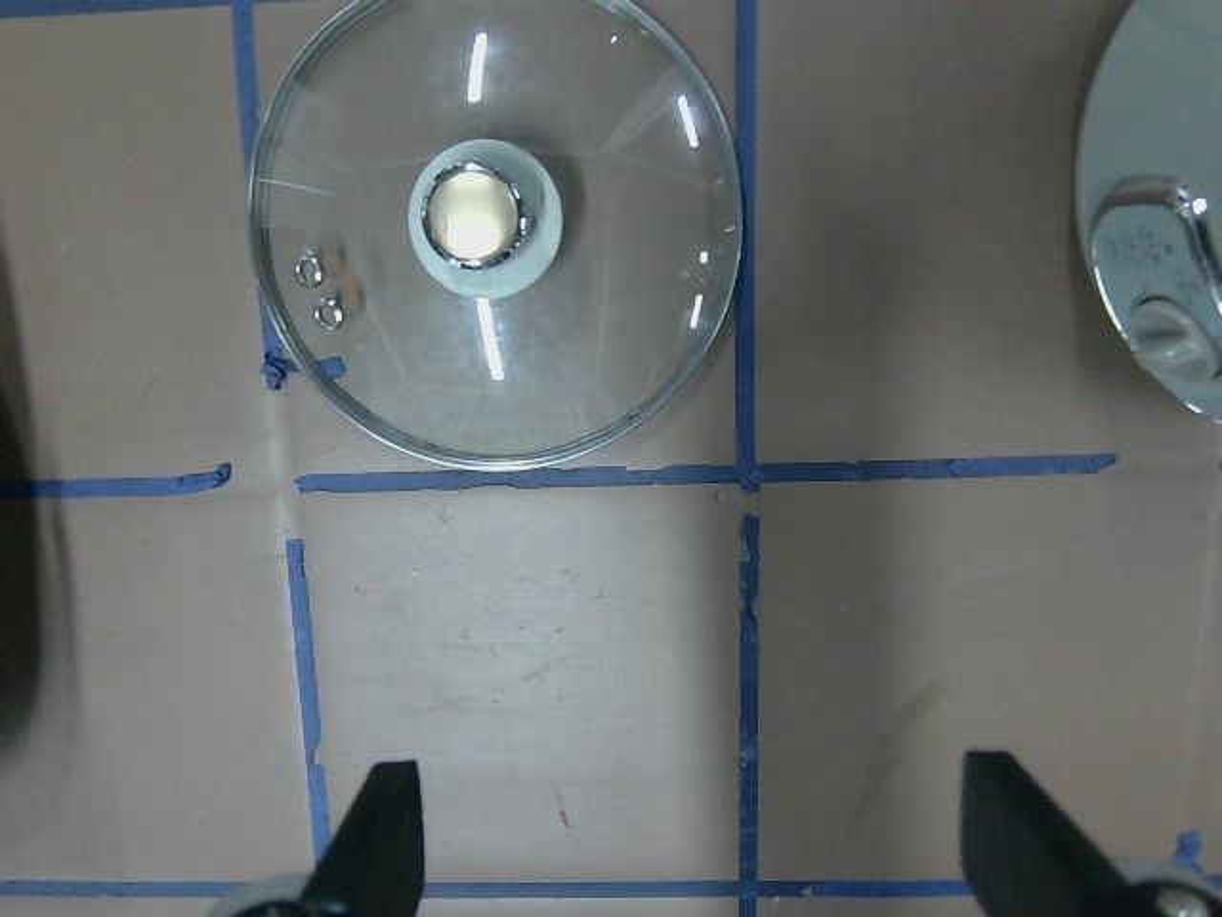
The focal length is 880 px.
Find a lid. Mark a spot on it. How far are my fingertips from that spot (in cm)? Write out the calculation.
Where the fingertips would meet: pixel (684, 778), depth ≈ 16.0 cm
Lid: pixel (573, 344), depth ≈ 44.4 cm
Forward = object depth - fingertip depth = 44.4 - 16.0 = 28.4 cm
Right of the fingertips ≈ -3.5 cm
Down from the fingertips ≈ -11.5 cm
Total distance = √(forward² + right² + down²) = √(28.4² + (-3.5)² + (-11.5)²) = 30.8 cm
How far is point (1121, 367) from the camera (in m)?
0.436
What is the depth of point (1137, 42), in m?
0.368
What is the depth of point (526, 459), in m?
0.454
